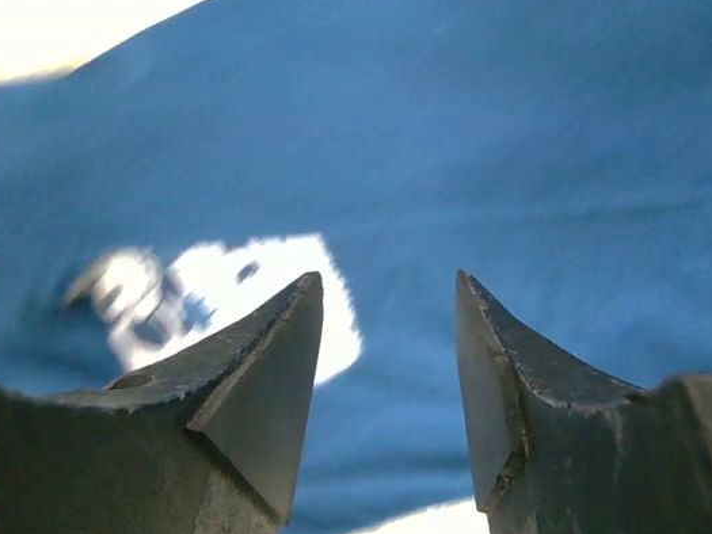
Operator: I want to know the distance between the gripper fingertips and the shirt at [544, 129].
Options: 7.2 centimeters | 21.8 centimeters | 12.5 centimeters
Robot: 12.5 centimeters
